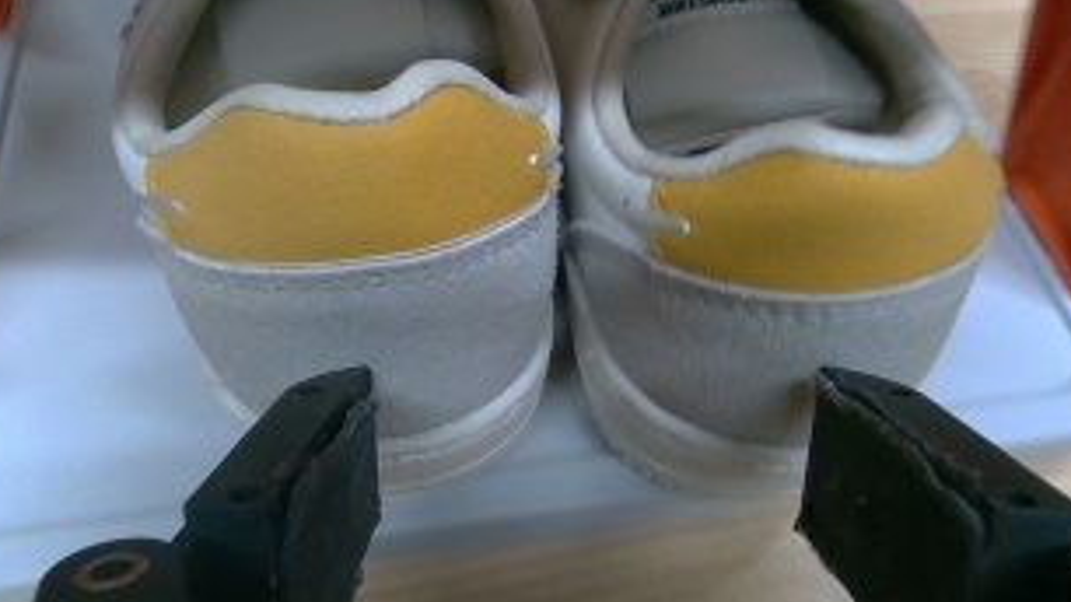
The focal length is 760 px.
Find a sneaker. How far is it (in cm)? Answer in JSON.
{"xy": [379, 260], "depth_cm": 10.5}
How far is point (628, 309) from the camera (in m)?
0.121
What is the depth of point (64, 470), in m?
0.131
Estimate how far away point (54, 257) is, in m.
0.153
